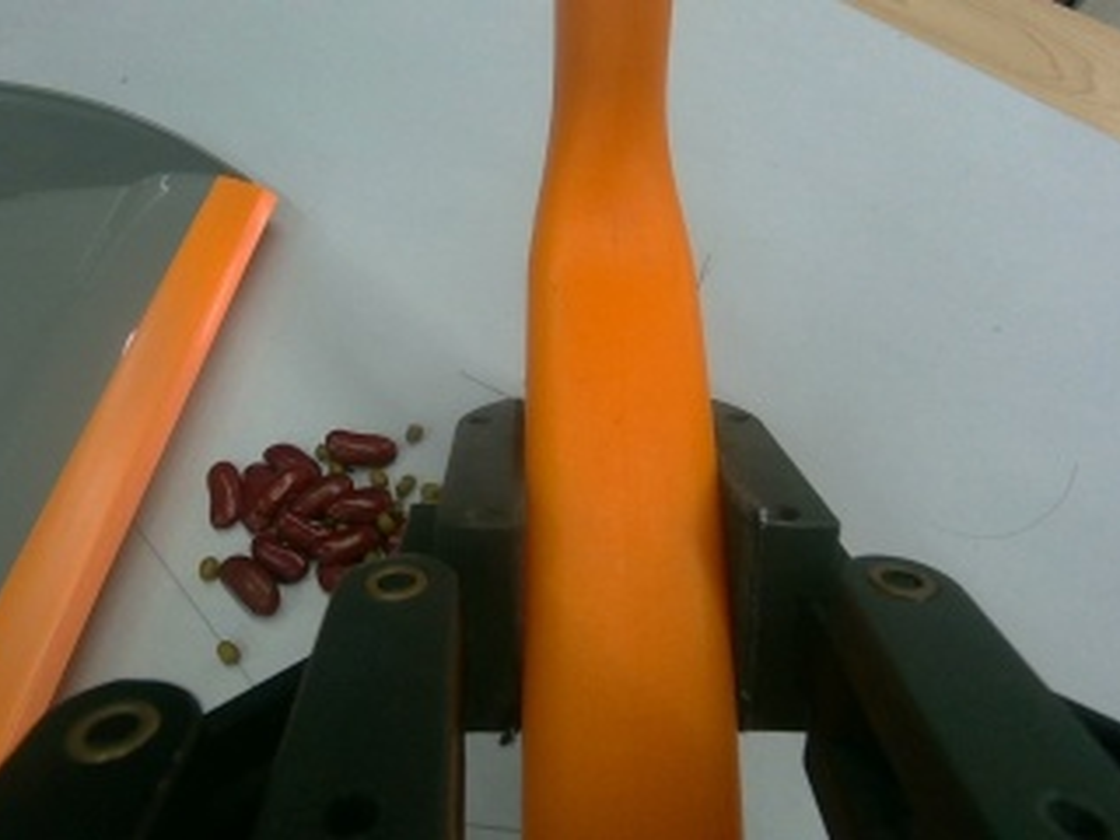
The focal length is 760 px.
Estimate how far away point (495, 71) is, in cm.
26.3
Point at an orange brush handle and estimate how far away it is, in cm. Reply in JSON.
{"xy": [631, 708], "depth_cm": 7.4}
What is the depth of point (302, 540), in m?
0.17
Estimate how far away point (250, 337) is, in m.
0.21
